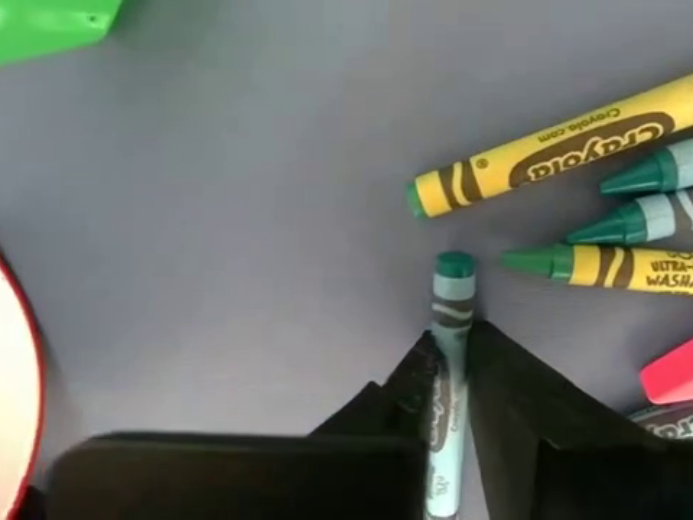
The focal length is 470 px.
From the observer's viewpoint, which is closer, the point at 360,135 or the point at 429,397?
the point at 429,397

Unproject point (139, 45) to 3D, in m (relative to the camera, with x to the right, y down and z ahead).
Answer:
(-0.043, -0.044, 0.101)

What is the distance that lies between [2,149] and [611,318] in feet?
0.481

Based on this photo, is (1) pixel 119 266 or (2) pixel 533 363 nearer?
(2) pixel 533 363

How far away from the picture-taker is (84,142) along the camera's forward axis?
11.3 cm

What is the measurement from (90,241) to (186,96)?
0.048m

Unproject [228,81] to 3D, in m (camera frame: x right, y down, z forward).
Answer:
(-0.024, -0.037, 0.099)

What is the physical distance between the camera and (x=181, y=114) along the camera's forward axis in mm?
105

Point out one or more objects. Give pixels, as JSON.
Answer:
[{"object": "green crayon", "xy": [448, 379]}]

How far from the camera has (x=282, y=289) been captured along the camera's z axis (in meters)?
0.114

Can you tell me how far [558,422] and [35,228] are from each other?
13.0cm

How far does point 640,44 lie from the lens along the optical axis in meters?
0.077

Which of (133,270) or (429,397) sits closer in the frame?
(429,397)

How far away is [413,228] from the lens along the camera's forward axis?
0.100 meters

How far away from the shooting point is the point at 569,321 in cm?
9.8

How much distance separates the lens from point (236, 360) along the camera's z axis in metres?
0.126

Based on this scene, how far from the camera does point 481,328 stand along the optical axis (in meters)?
0.098

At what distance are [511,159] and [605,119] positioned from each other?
0.018 meters
